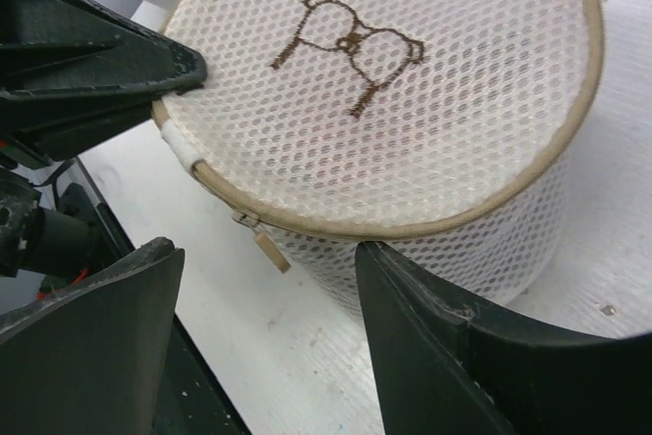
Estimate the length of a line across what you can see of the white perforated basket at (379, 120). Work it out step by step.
True size ≈ 14.0 cm
Edge pixels: (162, 134), (573, 134)
Size in the image = 573 − 162 = 411 px
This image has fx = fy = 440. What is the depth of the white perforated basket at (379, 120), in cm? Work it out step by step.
Distance from the camera = focal length × true size / size in the image = 440 × 14.0 / 411 = 15.0 cm
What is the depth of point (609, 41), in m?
0.24
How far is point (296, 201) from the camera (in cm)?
14.6
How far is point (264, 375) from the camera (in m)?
0.29
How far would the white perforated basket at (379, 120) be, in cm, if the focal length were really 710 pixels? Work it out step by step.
Distance from the camera = focal length × true size / size in the image = 710 × 14.0 / 411 = 24.2 cm
